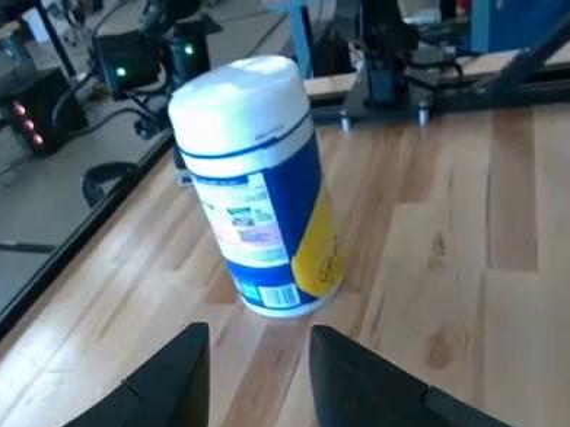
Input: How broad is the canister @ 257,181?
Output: around 10.4 cm
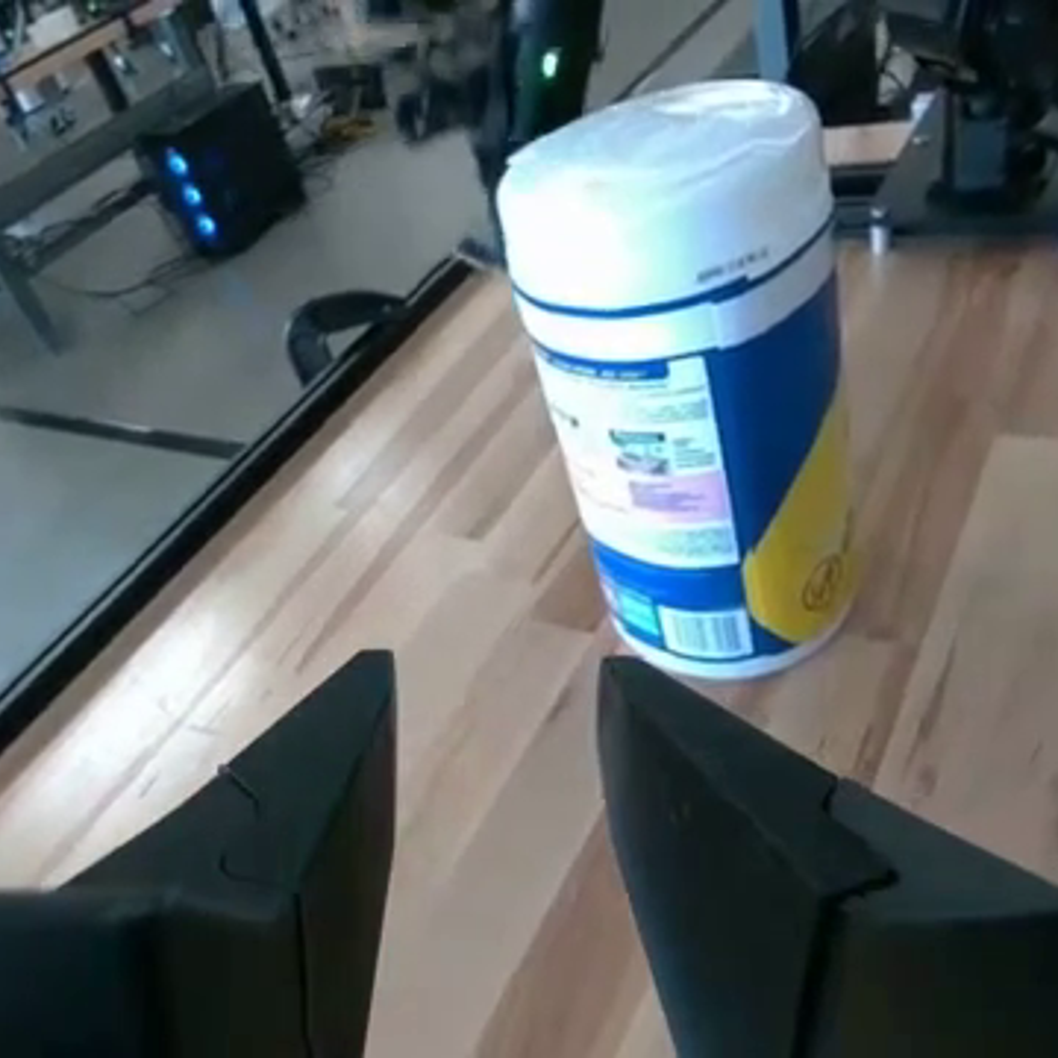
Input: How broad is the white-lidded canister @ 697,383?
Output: around 10.2 cm
